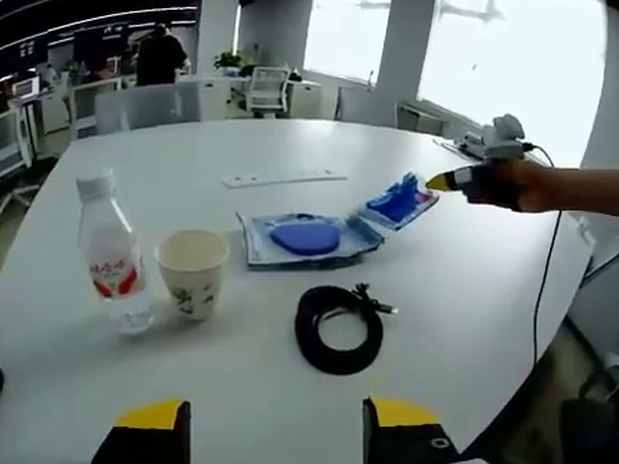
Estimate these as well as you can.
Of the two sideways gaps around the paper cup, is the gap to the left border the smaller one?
yes
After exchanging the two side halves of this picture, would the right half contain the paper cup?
yes
